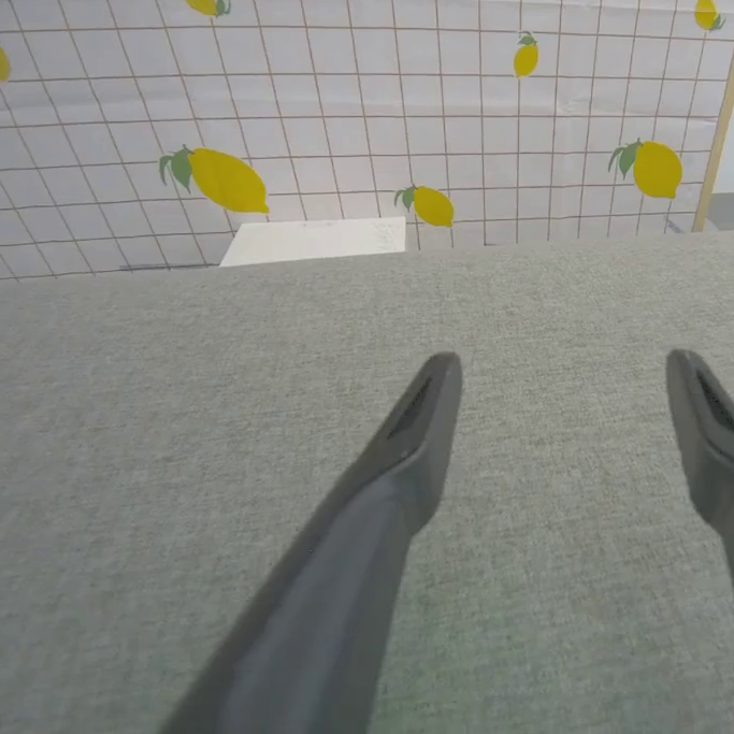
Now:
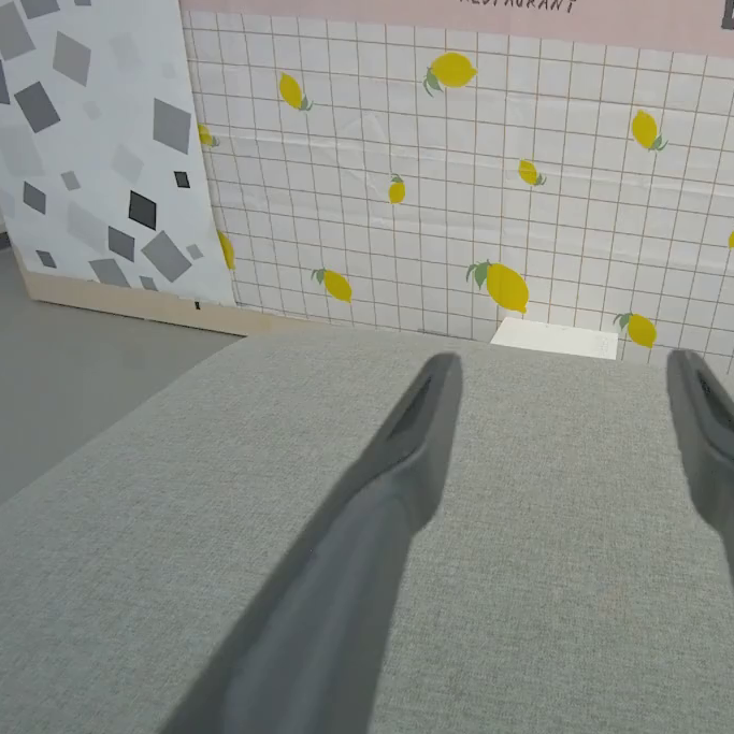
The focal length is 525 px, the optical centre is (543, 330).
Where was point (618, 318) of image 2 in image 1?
[399, 196]
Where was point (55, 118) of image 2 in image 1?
out of view
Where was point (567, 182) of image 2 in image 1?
[266, 3]
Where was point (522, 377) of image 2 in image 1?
[110, 338]
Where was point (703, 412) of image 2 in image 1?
on the gripper
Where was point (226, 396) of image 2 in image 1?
out of view
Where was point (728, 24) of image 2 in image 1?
out of view
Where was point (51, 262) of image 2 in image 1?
out of view
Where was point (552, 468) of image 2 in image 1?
[104, 579]
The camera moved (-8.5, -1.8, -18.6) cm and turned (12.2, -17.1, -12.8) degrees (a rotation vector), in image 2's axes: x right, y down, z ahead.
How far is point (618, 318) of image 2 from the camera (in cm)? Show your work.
In image 1: (399, 196)
Lens distortion: small
With the camera's turn undone = (399, 196) rotated by (-12.2, 17.1, 12.8) degrees = (579, 303)
Parallax in x = 579 − 618 = -39 px
Pixels from centre = 579 − 543 = 36 px
Depth = (focal length × move right − pixels from centre × move ahead) ÷ parallax = (525 × (-8.5) − 36 × (-18.6)) ÷ (-39) = (-4462.5 − (-669.6)) ÷ (-39) = -3792.9 ÷ (-39) = 97.3 cm
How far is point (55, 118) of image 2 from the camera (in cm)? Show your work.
In image 1: out of view, so can't triangulate
Estimated depth ≈ 97.3 cm
